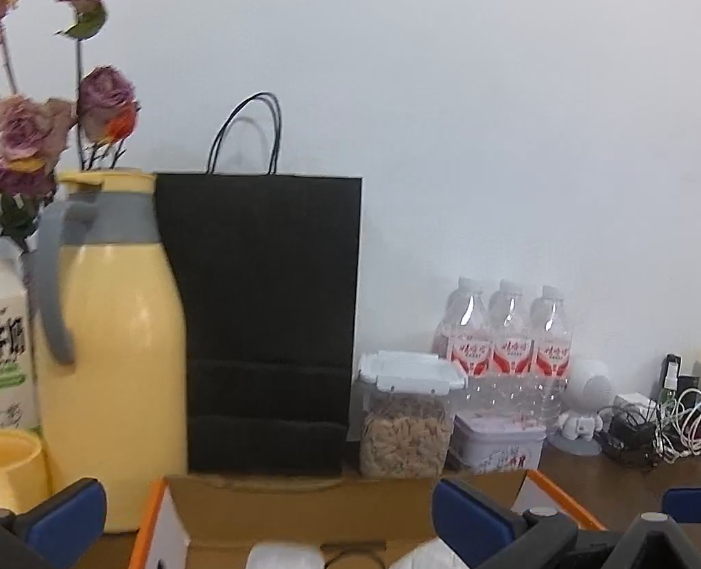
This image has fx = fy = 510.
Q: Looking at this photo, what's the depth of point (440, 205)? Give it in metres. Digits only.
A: 0.663
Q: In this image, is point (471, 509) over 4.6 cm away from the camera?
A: yes
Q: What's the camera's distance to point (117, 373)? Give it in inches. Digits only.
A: 14.6
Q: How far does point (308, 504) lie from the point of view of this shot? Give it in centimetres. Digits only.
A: 38.6
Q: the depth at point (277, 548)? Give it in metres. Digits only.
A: 0.258
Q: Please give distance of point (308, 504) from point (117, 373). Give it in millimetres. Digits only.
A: 188
